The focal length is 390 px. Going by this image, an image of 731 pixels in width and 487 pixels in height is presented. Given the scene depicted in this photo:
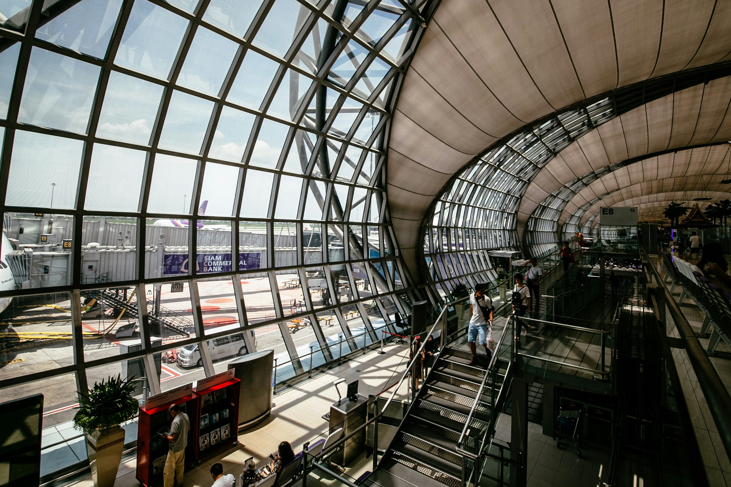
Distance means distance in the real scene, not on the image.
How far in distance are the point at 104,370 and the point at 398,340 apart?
35.7 ft

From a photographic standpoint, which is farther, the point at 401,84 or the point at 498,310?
the point at 401,84

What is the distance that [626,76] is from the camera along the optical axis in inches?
647

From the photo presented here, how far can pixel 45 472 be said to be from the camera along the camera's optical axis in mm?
9035

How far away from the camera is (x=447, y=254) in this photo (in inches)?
1164

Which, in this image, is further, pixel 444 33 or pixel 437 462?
pixel 444 33

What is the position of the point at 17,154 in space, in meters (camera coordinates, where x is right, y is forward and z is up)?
(-7.57, 9.13, 2.03)

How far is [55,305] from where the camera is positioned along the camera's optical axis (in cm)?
985

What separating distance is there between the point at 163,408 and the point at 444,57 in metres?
13.6

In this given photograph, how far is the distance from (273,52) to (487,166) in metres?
23.1

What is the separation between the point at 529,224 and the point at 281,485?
5285 centimetres

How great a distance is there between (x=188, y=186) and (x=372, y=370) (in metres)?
8.75

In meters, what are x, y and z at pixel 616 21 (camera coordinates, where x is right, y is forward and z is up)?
(9.02, 12.40, 7.98)

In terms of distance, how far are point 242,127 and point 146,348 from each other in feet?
22.3

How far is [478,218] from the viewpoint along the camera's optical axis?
36710 millimetres

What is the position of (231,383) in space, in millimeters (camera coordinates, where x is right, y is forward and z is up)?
(-3160, 10154, -3341)

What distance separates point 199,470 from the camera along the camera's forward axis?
30.7 feet

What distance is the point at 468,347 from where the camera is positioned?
32.1ft

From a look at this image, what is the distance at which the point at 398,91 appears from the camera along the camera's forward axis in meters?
15.5

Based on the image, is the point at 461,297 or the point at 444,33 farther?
the point at 461,297

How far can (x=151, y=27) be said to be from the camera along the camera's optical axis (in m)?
9.15

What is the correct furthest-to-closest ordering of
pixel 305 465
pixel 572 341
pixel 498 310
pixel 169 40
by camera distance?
1. pixel 498 310
2. pixel 169 40
3. pixel 572 341
4. pixel 305 465

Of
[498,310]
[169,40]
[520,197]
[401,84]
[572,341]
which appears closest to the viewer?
[572,341]
